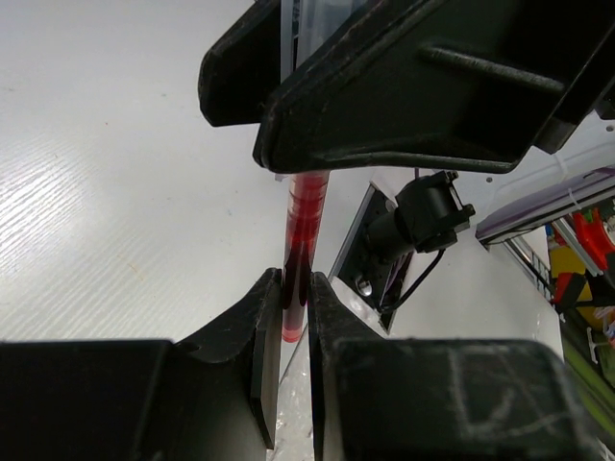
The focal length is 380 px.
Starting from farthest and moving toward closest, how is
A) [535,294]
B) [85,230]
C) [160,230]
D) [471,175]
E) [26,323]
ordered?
1. [535,294]
2. [471,175]
3. [160,230]
4. [85,230]
5. [26,323]

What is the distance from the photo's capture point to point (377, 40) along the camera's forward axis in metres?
0.066

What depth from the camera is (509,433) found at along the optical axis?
0.030m

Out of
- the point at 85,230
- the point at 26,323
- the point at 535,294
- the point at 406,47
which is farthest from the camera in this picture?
the point at 535,294

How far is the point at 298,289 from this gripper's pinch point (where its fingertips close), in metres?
0.015

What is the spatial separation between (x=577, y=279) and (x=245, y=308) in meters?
0.968

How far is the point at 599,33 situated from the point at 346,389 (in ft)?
0.343

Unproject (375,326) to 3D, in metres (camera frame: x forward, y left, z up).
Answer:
(0.487, -0.084, -0.117)

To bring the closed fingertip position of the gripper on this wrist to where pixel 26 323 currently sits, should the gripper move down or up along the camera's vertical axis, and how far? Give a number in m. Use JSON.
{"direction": "down", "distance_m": 0.045}

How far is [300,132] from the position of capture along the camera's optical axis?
69 millimetres

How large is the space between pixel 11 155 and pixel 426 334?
0.523 metres

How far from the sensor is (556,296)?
88.0 centimetres

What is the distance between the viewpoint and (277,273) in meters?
0.138

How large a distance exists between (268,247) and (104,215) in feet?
0.554

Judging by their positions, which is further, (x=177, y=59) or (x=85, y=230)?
(x=177, y=59)

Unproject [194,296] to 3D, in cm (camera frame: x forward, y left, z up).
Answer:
(34.7, 10.7, -5.6)

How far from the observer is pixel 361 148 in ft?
0.264

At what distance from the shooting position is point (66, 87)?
1.138ft

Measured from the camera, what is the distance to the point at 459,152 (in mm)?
100

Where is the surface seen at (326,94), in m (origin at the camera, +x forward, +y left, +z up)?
(0.066, -0.003, 0.025)

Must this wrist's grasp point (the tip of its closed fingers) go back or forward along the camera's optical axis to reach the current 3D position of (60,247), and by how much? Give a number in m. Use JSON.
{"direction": "forward", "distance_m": 0.143}

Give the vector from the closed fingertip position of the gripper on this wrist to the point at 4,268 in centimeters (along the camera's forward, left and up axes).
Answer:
(11.6, 21.3, -0.7)

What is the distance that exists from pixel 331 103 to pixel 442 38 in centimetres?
2.9

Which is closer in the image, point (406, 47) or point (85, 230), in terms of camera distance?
point (406, 47)

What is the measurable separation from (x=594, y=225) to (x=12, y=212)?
1.513m

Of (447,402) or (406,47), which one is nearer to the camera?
(447,402)

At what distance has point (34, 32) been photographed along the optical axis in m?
0.348
